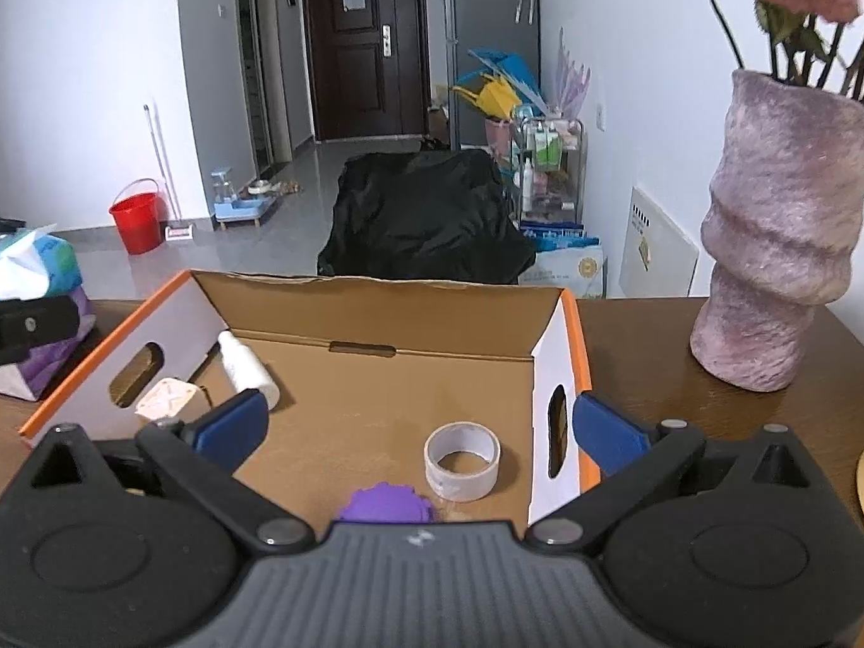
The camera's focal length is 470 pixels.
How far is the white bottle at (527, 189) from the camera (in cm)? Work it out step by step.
Actual size ≈ 22.4 cm
Endpoints: (525, 212), (530, 158)
Apparent size = √((530 - 525)² + (212 - 158)²) = 54 px
Depth = focal length · actual size / apparent size = 470 · 22.4 / 54 = 195.0 cm
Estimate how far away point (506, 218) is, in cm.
134.3
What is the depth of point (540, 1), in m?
2.348
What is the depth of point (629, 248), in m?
1.307
